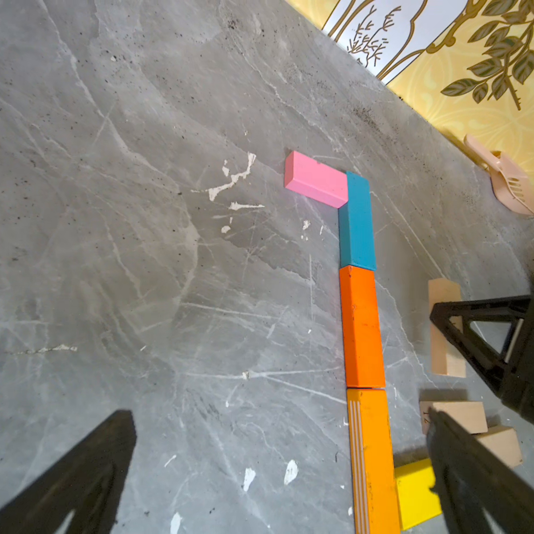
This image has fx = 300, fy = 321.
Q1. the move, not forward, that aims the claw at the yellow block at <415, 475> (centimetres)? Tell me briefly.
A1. About 10.5 cm to the right and 14.7 cm down.

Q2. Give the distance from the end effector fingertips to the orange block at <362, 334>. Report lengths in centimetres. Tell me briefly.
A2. I'd put it at 15.7 cm.

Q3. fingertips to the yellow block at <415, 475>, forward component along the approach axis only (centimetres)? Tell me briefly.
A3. About 6.8 cm.

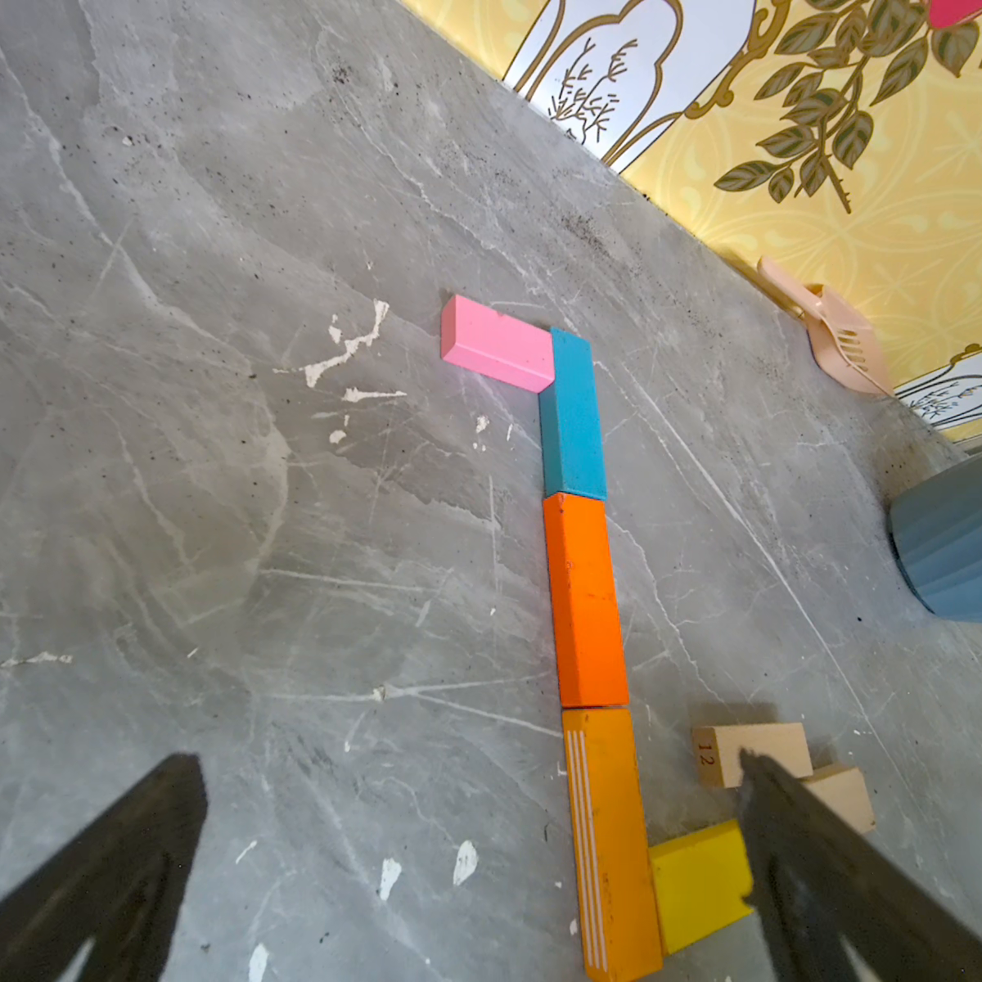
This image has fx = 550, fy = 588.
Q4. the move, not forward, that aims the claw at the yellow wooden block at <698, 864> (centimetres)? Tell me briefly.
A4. About 10.1 cm to the right and 15.5 cm down.

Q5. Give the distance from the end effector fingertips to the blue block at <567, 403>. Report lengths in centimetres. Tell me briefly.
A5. I'd put it at 21.4 cm.

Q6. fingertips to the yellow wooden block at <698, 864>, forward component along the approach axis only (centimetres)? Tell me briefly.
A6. About 7.6 cm.

